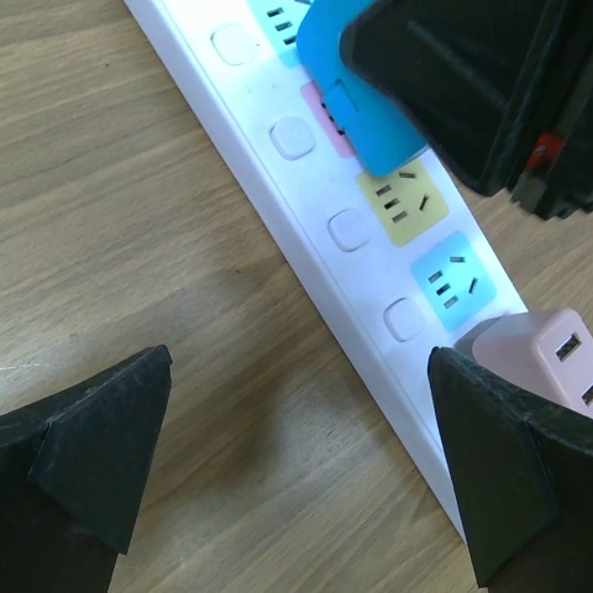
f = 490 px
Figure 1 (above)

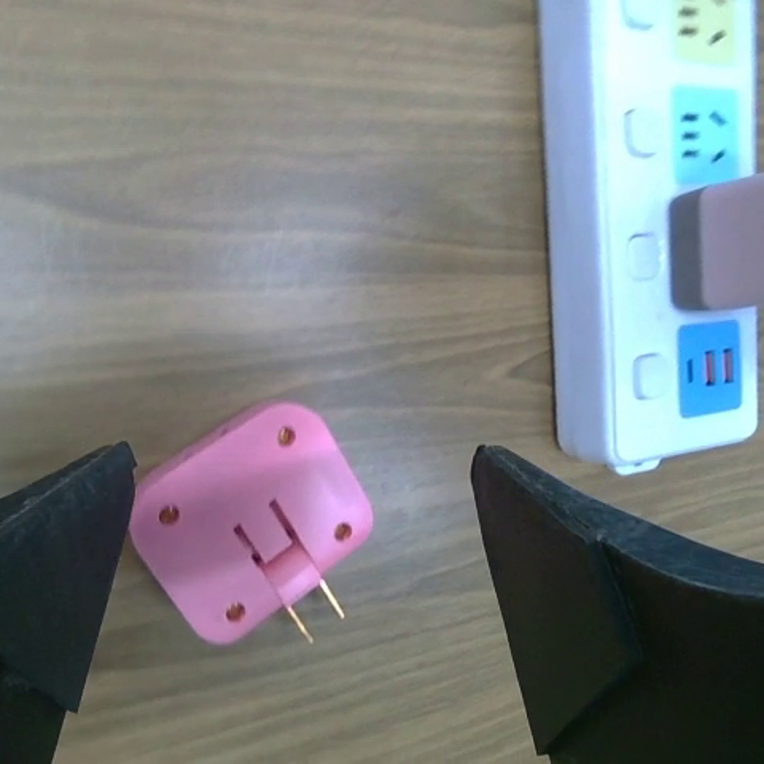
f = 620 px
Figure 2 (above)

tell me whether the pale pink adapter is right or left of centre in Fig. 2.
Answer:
left
